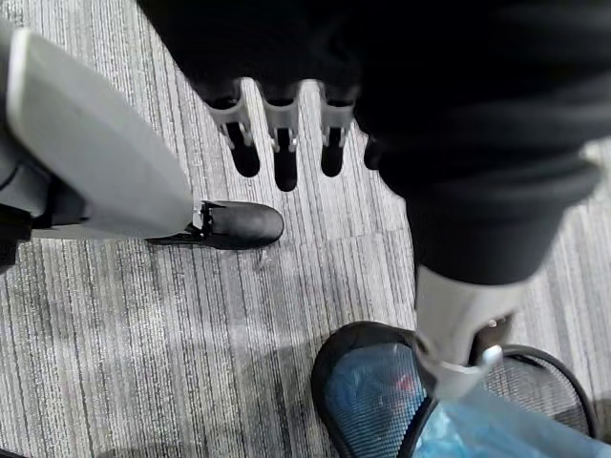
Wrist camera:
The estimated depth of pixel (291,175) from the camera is 17.9 cm.
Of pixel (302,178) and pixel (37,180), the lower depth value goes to pixel (37,180).
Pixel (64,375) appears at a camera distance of 37.8 cm.
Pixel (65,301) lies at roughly 38.5 cm from the camera.
